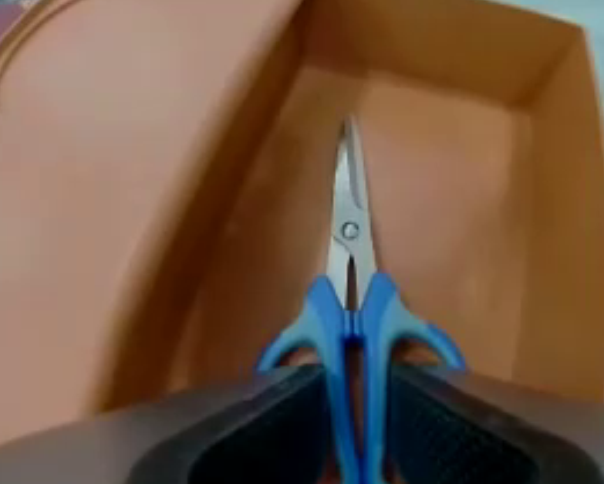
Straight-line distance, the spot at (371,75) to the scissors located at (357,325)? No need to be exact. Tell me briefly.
Around 12 cm, point to point.
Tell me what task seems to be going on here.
The gripper seems to be picking up the scissors from the box or placing them into it.
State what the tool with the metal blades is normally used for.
It is used for cutting things such as paper or thread.
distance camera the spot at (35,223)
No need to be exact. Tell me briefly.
Depth: 9 cm.
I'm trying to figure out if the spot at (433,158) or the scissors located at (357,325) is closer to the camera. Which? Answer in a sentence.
The scissors located at (357,325) are nearer the lens.
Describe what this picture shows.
A pair of scissors with blue handles is in or above an open orange-brown box, with dark gripper fingers at the bottom edge of the view.
